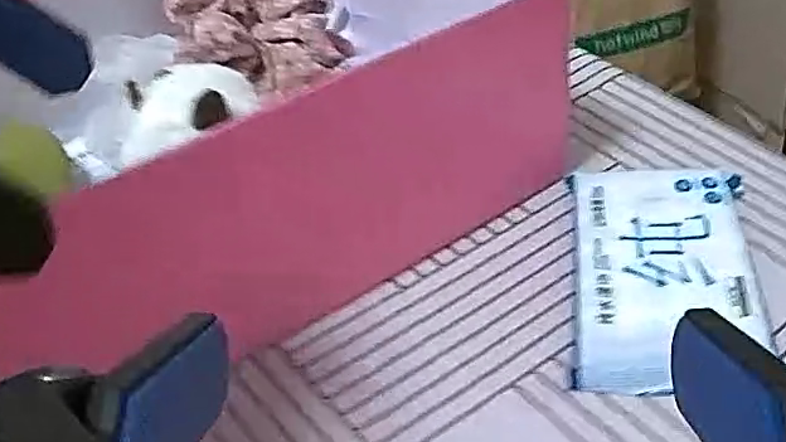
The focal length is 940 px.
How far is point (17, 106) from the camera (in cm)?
46.3
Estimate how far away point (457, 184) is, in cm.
40.9
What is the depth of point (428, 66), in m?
0.366
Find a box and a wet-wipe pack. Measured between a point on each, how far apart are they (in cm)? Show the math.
Box: at (305, 203), depth ≈ 35.4 cm
Wet-wipe pack: at (661, 243), depth ≈ 39.3 cm
Offset in the image plane ≈ 14.7 cm
Depth offset = 39.3 - 35.4 = 3.9 cm
Total distance = √(offset in the image plane² + depth offset²) = √(14.7² + 3.9²) = 15.2 cm
